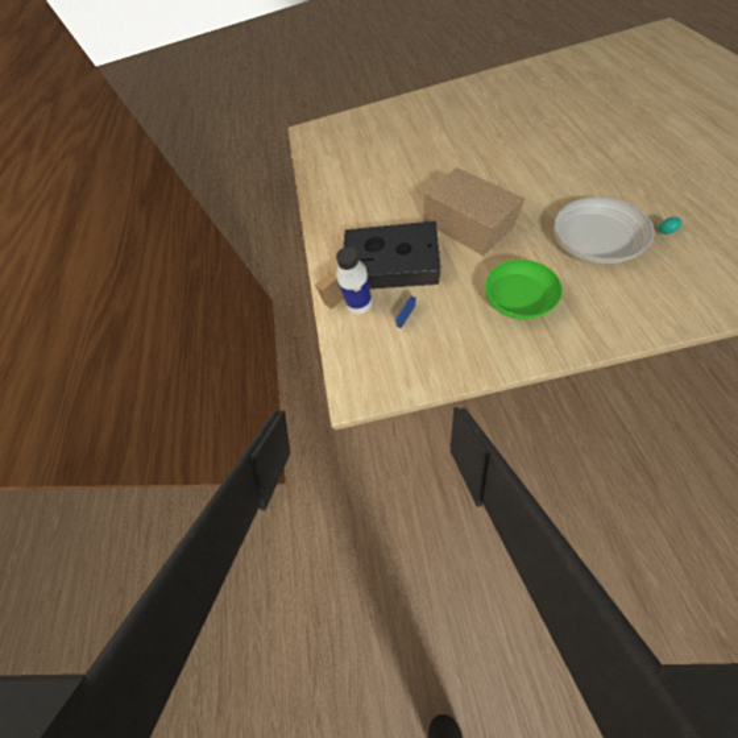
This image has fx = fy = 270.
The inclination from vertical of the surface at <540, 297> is 87°.
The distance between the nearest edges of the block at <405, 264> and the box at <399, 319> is 3.7 cm.
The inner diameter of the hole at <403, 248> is 2.9 cm.
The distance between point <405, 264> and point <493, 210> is 16.6 cm.
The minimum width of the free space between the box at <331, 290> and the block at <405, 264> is 1.1 cm.
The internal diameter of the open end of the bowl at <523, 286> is 10.6 cm.
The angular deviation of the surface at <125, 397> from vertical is 0°.
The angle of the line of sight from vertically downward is 24°.
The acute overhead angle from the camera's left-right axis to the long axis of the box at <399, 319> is 58°.
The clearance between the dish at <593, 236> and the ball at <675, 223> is 2.5 cm.
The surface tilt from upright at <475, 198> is 90°.
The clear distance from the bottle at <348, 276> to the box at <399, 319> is 5.8 cm.
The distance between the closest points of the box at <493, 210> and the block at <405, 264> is 1.6 cm.
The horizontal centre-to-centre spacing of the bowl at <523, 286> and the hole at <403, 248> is 20.1 cm.
